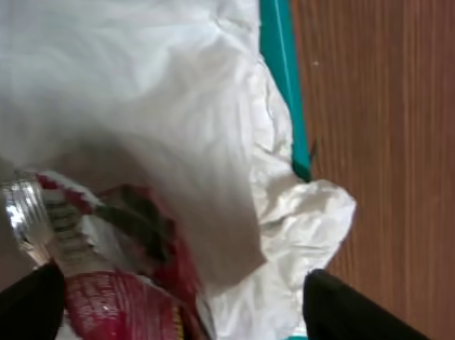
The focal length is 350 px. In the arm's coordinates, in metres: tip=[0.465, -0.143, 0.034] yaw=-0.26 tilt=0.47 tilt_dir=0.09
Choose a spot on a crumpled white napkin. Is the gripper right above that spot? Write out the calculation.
Crumpled white napkin: at (109, 83)
Going straight down, the gripper lands at: (180, 281)
Offset right in the picture ~ -0.012 m
Offset up in the picture ~ 0.053 m
Picture right, in the arm's axes = (cos(yaw), sin(yaw)) = (cos(-0.26), sin(-0.26)) = (0.966, -0.257)
Picture up, in the arm's axes = (-sin(yaw), cos(yaw)) = (0.257, 0.966)
Move = offset right * picture right + offset up * picture up = -0.012 * (0.966, -0.257) + 0.053 * (0.257, 0.966) = (0.002, 0.054) m
Target = tip + move = (0.465, -0.143) + (0.002, 0.054) = (0.467, -0.089) m
Length of the move = sqrt(0.002**2 + 0.054**2) = 0.054 m
Lined up (within 0.02 m)? 0.054 >= 0.02, so no
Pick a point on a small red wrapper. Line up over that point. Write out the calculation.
Small red wrapper: at (114, 287)
Going straight down, the gripper lands at: (180, 281)
Offset right in the picture ~ -0.017 m
Offset up in the picture ~ -0.001 m
Picture right, in the arm's axes = (cos(yaw), sin(yaw)) = (cos(-0.26), sin(-0.26)) = (0.966, -0.257)
Picture up, in the arm's axes = (-sin(yaw), cos(yaw)) = (0.257, 0.966)
Move = offset right * picture right + offset up * picture up = -0.017 * (0.966, -0.257) + (-0.001) * (0.257, 0.966) = (-0.017, 0.003) m
Target = tip + move = (0.465, -0.143) + (-0.017, 0.003) = (0.448, -0.140) m
Length of the move = sqrt((-0.017)**2 + 0.003**2) = 0.017 m
Lined up to begin with (within 0.02 m)? 0.017 < 0.02, so yes
